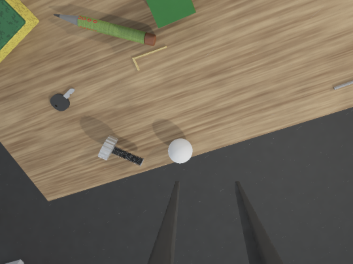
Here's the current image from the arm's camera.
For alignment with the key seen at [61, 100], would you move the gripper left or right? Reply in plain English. The lateral correction needed for the key seen at [61, 100] is to the left.
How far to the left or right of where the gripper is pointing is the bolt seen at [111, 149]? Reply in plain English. I need to move sideways to line up with the bolt seen at [111, 149], and the move is 14.0 cm left.
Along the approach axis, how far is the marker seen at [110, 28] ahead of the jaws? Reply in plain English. Along the tool axis, the marker seen at [110, 28] sits beyond the tool tip by 19.9 cm.
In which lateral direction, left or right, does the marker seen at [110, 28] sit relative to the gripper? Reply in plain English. To line up with the marker seen at [110, 28], the gripper must shift left.
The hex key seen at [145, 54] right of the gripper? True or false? False.
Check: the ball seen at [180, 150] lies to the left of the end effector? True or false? True.
